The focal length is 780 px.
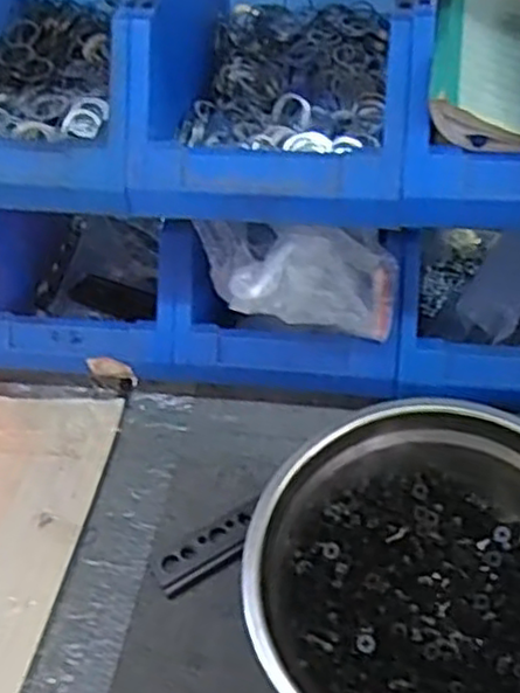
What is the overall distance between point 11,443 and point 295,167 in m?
0.294

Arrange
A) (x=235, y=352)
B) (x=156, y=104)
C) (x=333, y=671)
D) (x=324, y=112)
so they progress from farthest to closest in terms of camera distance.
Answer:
(x=235, y=352) > (x=324, y=112) > (x=156, y=104) > (x=333, y=671)

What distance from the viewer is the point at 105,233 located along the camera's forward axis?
2.185 ft

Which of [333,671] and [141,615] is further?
[141,615]

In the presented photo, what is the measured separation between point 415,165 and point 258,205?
0.294 ft

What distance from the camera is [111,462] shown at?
21.28 inches

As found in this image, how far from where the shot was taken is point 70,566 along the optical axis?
486 millimetres

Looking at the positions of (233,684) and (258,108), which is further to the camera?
(258,108)

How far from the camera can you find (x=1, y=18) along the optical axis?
0.570m

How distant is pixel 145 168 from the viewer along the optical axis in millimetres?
436

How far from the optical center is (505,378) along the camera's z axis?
50.6 cm

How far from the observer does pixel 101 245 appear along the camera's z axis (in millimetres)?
656

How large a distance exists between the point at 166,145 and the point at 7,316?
206 millimetres

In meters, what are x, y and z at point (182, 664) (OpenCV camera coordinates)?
(-0.043, 0.179, 0.434)

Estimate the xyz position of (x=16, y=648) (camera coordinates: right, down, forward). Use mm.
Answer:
(-140, 174, 449)

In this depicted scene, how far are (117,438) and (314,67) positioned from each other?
289 millimetres

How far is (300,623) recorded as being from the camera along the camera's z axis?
16.02 inches

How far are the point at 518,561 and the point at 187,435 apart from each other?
0.240 m

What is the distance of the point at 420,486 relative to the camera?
454 millimetres

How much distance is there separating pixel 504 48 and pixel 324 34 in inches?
6.78

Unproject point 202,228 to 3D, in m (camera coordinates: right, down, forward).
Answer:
(-0.038, -0.078, 0.520)

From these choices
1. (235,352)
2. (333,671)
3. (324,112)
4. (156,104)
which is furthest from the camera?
(235,352)
